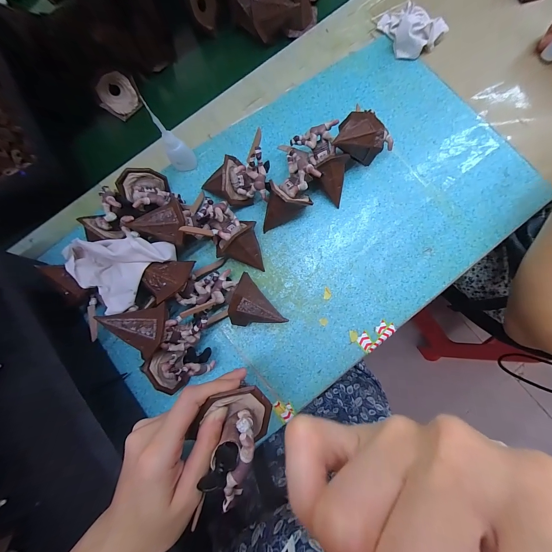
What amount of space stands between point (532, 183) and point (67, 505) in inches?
30.50

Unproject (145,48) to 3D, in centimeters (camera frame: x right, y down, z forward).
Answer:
(-20.9, -36.4, 39.4)

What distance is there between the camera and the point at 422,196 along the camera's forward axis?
1.160 ft

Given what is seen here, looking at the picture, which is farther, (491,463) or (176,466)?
(176,466)

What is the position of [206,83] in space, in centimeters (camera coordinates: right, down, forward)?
(-12.8, -35.5, 45.3)

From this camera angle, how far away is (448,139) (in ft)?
1.19

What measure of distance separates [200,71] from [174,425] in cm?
55.1

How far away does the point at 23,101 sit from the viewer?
0.34 m

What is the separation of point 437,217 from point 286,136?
0.25 meters

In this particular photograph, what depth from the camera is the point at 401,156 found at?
1.188 ft

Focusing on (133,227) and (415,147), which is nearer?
(133,227)

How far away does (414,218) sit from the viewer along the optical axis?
350 mm

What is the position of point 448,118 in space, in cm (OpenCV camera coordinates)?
(25.6, -23.4, 36.6)

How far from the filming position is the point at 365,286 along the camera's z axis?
1.118 ft

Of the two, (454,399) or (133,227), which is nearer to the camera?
(133,227)

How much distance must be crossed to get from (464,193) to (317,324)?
281mm

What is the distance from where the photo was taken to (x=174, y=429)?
0.577 ft

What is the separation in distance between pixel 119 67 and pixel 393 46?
414mm

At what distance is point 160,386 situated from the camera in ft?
0.94

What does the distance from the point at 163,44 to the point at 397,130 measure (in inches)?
16.44

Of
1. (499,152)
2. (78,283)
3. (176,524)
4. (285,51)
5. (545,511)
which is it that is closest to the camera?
(545,511)

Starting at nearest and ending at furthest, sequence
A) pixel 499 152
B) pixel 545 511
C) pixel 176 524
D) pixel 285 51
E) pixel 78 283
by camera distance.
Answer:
pixel 545 511 < pixel 176 524 < pixel 78 283 < pixel 499 152 < pixel 285 51

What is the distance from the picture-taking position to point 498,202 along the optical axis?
13.67 inches
